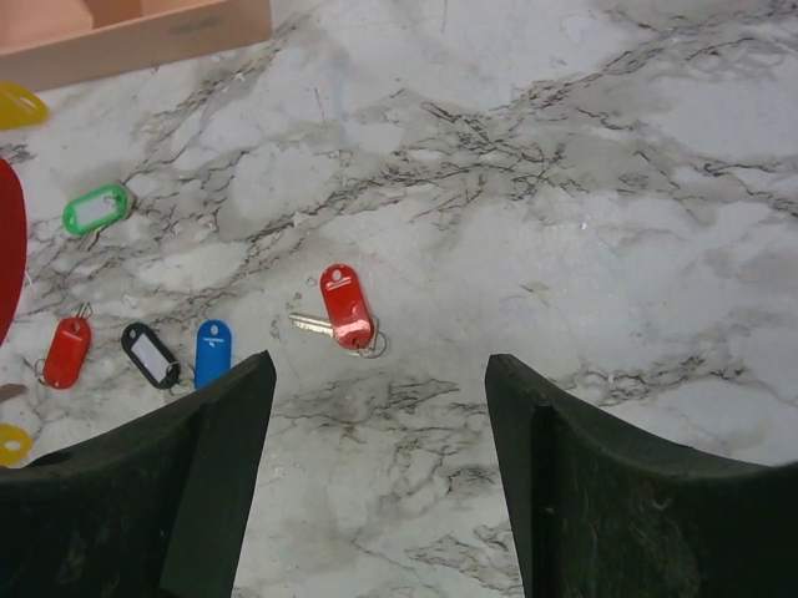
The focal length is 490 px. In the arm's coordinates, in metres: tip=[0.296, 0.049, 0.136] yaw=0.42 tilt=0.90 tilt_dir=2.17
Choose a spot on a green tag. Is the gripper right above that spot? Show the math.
Green tag: at (97, 208)
Spot straight below the gripper: (433, 335)
Offset right in the picture ≈ -0.209 m
Offset up in the picture ≈ 0.077 m
Picture right, in the arm's axes = (cos(yaw), sin(yaw)) = (cos(0.42), sin(0.42)) = (0.913, 0.408)
Picture up, in the arm's axes = (-sin(yaw), cos(yaw)) = (-0.408, 0.913)
Move = offset right × picture right + offset up × picture up = -0.209 × (0.913, 0.408) + 0.077 × (-0.408, 0.913) = (-0.222, -0.015) m
Goal = tip + move = (0.296, 0.049) + (-0.222, -0.015) = (0.074, 0.034) m
Length of the move = √((-0.222)² + (-0.015)²) = 0.223 m
Lined up (within 0.02 m)? 0.223 ≥ 0.02, so no
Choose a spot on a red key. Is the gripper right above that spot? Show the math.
Red key: at (347, 312)
Spot straight below the gripper: (433, 335)
Offset right in the picture ≈ -0.048 m
Offset up in the picture ≈ 0.013 m
Picture right, in the arm's axes = (cos(yaw), sin(yaw)) = (cos(0.42), sin(0.42)) = (0.913, 0.408)
Picture up, in the arm's axes = (-sin(yaw), cos(yaw)) = (-0.408, 0.913)
Move = offset right × picture right + offset up × picture up = -0.048 × (0.913, 0.408) + 0.013 × (-0.408, 0.913) = (-0.049, -0.008) m
Goal = tip + move = (0.296, 0.049) + (-0.049, -0.008) = (0.247, 0.041) m
Length of the move = √((-0.049)² + (-0.008)²) = 0.050 m
Lined up (within 0.02 m)? 0.050 ≥ 0.02, so no
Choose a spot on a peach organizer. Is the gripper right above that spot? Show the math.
Peach organizer: at (56, 42)
Spot straight below the gripper: (433, 335)
Offset right in the picture ≈ -0.196 m
Offset up in the picture ≈ 0.159 m
Picture right, in the arm's axes = (cos(yaw), sin(yaw)) = (cos(0.42), sin(0.42)) = (0.913, 0.408)
Picture up, in the arm's axes = (-sin(yaw), cos(yaw)) = (-0.408, 0.913)
Move = offset right × picture right + offset up × picture up = -0.196 × (0.913, 0.408) + 0.159 × (-0.408, 0.913) = (-0.244, 0.065) m
Goal = tip + move = (0.296, 0.049) + (-0.244, 0.065) = (0.052, 0.114) m
Length of the move = √((-0.244)² + 0.065²) = 0.253 m
Lined up (within 0.02 m)? 0.253 ≥ 0.02, so no
